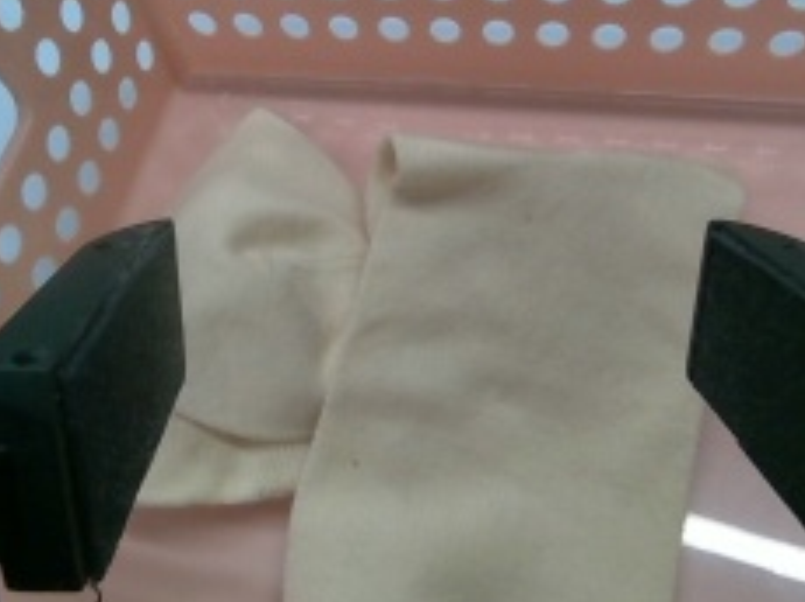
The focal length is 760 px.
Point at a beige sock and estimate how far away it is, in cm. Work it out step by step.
Position in the image: (495, 491)
Endpoints: (334, 378), (693, 439)
Span in pixels = √((693 - 334)² + (439 - 378)²) = 364 px
Actual span ≈ 7.8 cm
Distance from the camera = focal length × actual span / span in pixels = 760 × 7.8 / 364 = 16.3 cm
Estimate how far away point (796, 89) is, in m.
0.21
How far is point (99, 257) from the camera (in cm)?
9.2
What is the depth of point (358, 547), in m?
0.15
